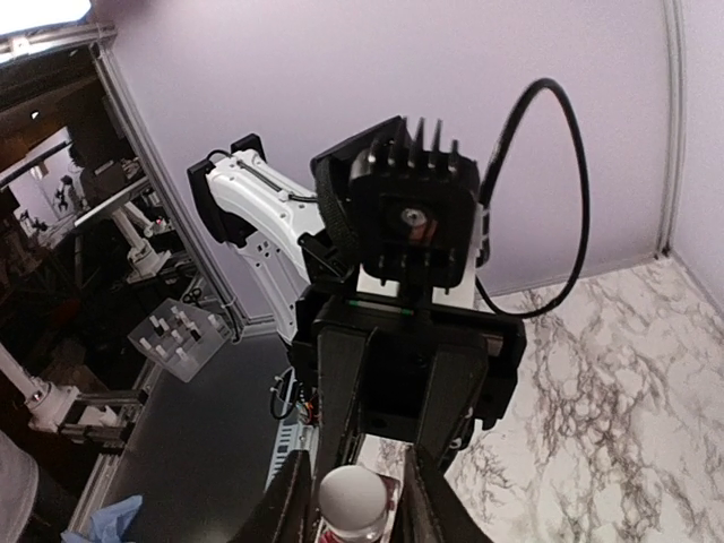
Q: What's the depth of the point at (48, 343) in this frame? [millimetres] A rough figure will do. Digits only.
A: 2590
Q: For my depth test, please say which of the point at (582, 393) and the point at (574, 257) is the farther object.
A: point at (574, 257)
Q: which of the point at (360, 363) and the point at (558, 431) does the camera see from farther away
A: point at (558, 431)
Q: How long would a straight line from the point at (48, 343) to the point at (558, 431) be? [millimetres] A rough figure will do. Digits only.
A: 3604
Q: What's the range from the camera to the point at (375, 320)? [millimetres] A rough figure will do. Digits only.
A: 161
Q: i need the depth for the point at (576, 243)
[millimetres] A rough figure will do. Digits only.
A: 734
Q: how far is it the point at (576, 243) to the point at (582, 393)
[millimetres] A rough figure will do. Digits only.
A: 351
